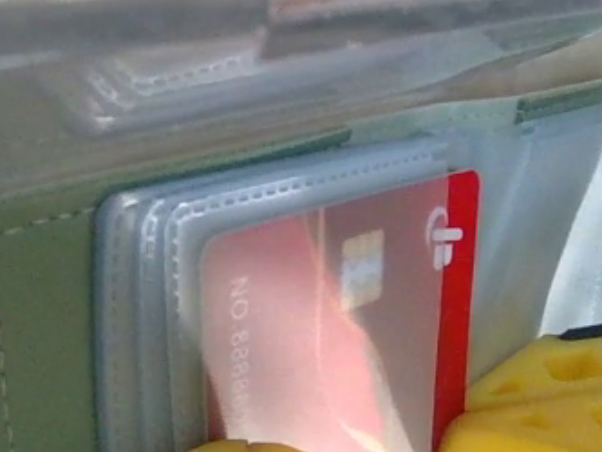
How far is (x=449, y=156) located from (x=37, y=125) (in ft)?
0.220

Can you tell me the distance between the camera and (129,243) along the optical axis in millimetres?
76

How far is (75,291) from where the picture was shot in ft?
0.248

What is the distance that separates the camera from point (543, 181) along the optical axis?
14.0 cm

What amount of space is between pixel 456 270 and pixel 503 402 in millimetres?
29

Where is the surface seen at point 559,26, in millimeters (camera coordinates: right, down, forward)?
(52, -41, 148)

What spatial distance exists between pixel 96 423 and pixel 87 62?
0.041 meters

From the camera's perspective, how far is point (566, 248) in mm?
151

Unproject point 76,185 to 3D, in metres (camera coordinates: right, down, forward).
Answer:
(-0.024, -0.004, 0.076)

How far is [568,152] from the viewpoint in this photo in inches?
5.76

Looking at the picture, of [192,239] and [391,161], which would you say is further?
[391,161]

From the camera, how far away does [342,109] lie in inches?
4.21

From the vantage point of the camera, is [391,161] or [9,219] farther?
[391,161]

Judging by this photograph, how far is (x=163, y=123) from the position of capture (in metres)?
0.084

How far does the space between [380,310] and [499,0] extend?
0.208 feet

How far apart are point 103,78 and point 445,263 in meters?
0.062

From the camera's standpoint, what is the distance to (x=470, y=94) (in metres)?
0.131

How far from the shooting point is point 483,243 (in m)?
0.127

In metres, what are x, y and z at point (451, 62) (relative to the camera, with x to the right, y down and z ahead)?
(0.026, -0.028, 0.125)

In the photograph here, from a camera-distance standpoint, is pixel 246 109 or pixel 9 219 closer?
pixel 9 219

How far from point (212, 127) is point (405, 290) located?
4.0 centimetres
